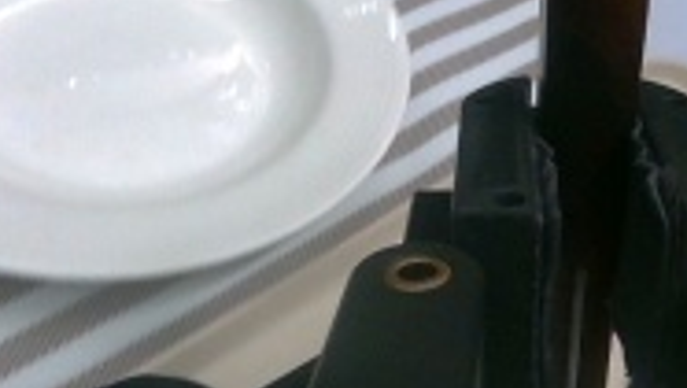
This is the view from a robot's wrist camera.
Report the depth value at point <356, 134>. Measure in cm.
30.3 centimeters
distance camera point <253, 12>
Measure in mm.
361 millimeters
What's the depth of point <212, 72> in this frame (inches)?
13.6 inches
